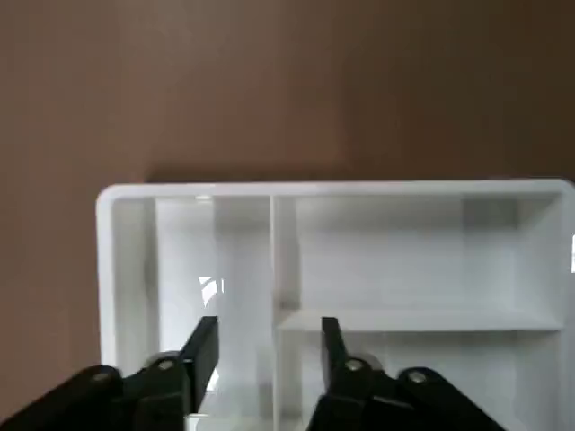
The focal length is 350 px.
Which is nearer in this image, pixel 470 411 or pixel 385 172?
pixel 470 411

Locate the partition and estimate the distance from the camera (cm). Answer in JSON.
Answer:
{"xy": [413, 318], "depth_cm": 19.4}

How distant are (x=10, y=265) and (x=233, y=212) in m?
0.142

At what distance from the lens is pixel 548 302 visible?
0.180 metres

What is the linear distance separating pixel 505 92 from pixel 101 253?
23.8 centimetres

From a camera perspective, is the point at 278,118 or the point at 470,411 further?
the point at 278,118

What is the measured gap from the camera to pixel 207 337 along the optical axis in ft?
0.426

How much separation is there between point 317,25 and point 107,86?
0.130m

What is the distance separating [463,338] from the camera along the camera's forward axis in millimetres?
202

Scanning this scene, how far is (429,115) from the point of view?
200mm

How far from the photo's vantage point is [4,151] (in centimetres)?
21.0

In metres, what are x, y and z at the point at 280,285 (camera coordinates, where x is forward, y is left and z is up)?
(0.204, 0.005, -0.038)

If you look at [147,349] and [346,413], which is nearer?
[346,413]

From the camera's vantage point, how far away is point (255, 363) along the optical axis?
206 millimetres

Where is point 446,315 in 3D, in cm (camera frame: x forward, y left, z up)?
(19.3, -8.8, -5.3)

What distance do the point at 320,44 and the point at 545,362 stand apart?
214 millimetres

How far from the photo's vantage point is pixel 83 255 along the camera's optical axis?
210mm

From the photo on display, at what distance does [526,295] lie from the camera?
19.1 cm
